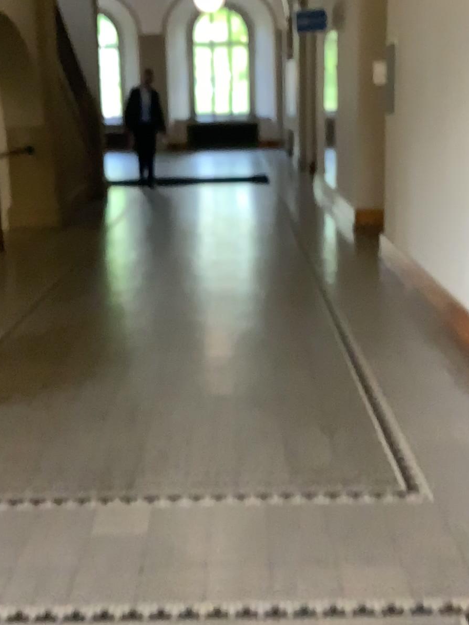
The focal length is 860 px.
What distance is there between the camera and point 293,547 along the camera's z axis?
2.90 metres

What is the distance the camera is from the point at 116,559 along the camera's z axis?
2829 millimetres

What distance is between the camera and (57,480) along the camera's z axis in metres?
3.42

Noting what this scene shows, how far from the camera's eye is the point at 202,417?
409 cm

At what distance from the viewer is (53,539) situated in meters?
2.96

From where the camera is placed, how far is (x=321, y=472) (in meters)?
3.48

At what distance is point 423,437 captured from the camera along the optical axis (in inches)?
151

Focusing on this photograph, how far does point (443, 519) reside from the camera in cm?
310
